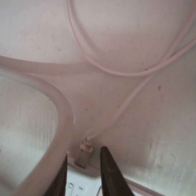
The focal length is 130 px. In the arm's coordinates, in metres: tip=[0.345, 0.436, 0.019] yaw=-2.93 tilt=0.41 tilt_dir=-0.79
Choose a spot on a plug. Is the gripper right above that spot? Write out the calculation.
Plug: at (83, 155)
Where the gripper would land: (86, 153)
Gap right in the image ≈ -0.001 m
Gap up in the image ≈ -0.002 m
Image right, in the arm's axes = (cos(yaw), sin(yaw)) = (cos(-2.93), sin(-2.93)) = (-0.978, -0.210)
Image up, in the arm's axes = (-sin(yaw), cos(yaw)) = (0.210, -0.978)
Move = gap right × image right + gap up × image up = -0.001 × (-0.978, -0.210) + (-0.002) × (0.210, -0.978) = (0.001, 0.002) m
Goal = tip + move = (0.345, 0.436) + (0.001, 0.002) = (0.346, 0.438) m
Length of the move = √(0.001² + 0.002²) = 0.002 m
Lined up (within 0.02 m)? 0.002 < 0.02, so yes
